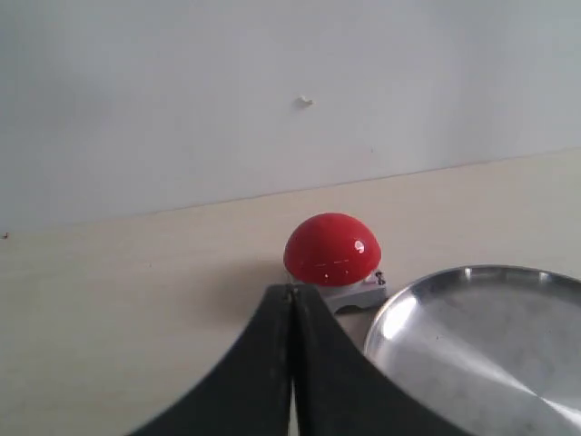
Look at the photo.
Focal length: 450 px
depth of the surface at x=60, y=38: 17.2 in.
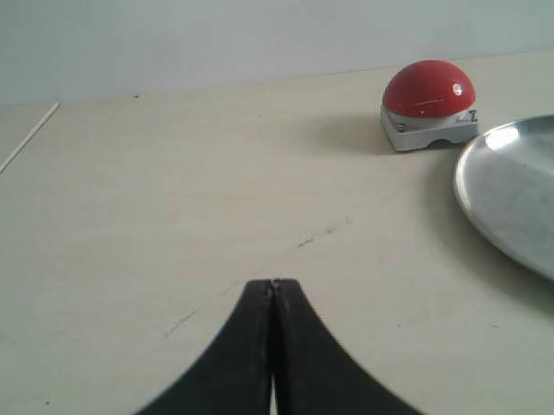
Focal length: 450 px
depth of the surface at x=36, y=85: 26.2 in.
